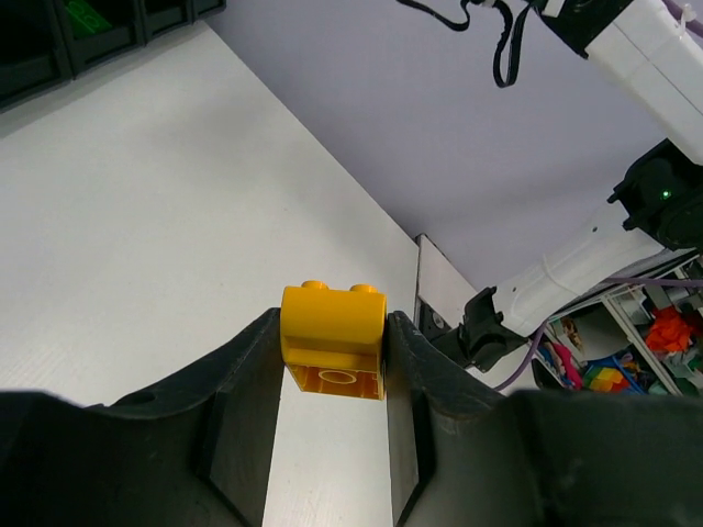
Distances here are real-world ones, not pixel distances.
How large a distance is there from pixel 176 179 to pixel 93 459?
44.4cm

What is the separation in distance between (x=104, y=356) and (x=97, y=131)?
0.727 feet

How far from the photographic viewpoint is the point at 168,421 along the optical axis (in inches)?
2.14

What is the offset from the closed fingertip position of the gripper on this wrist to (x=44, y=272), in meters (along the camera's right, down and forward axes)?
(-0.214, -0.015, 0.158)

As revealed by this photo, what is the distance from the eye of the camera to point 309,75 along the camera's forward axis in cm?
71.2

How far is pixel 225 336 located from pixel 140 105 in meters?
0.269

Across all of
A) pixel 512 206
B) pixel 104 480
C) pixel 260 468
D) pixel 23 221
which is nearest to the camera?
pixel 104 480

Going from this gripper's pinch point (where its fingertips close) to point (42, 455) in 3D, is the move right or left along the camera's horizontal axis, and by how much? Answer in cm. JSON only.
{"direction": "left", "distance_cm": 2.1}

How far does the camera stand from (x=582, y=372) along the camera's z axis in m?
2.637

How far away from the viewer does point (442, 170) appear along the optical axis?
0.782m

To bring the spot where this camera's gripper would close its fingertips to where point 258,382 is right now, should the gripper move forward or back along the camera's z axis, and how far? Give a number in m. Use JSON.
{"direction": "back", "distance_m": 0.044}

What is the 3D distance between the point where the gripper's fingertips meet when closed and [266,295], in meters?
0.324

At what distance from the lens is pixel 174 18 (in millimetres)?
524

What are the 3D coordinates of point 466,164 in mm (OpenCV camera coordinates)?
(213, -190, 768)

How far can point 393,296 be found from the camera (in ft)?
2.191

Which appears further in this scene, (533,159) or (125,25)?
(533,159)

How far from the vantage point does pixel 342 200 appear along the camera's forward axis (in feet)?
2.274

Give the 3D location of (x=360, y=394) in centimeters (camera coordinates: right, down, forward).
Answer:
(0.5, 4.5, 15.4)

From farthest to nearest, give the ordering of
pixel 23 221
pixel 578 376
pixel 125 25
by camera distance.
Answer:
pixel 578 376 > pixel 125 25 > pixel 23 221

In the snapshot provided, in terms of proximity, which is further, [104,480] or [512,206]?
[512,206]

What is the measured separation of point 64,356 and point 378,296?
264mm

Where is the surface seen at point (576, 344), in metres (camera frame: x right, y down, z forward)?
(1.465, 0.475, 2.727)

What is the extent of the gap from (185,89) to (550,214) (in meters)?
0.656

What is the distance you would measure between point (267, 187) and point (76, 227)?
0.842 feet

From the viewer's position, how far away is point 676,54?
322mm

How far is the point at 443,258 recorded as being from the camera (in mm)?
888
